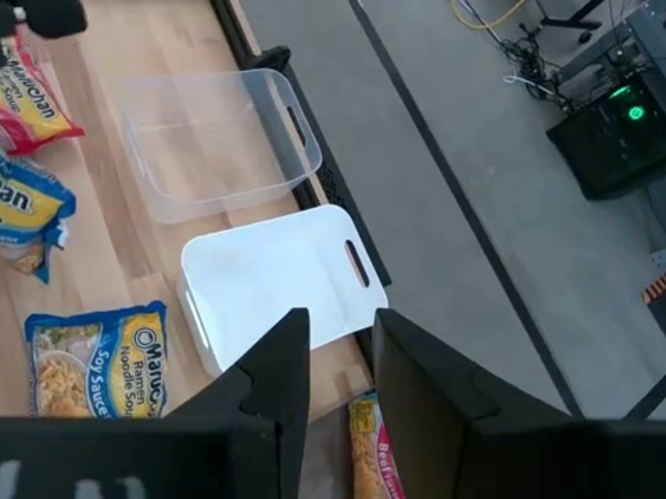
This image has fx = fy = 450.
the white bin near (269, 283) depth (from camera) - 0.51m
